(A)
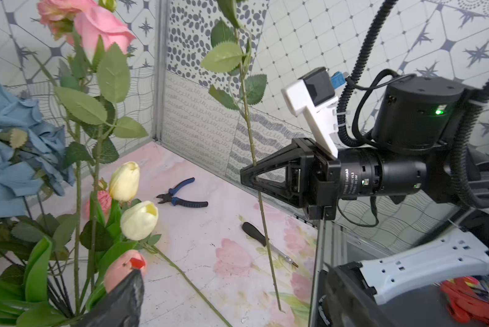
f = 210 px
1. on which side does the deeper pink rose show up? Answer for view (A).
left
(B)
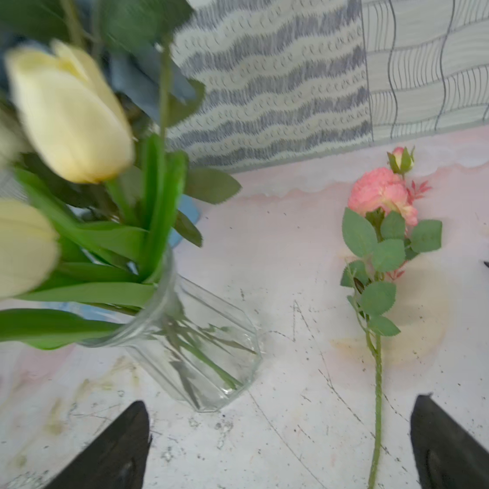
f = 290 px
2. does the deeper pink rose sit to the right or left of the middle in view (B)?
right
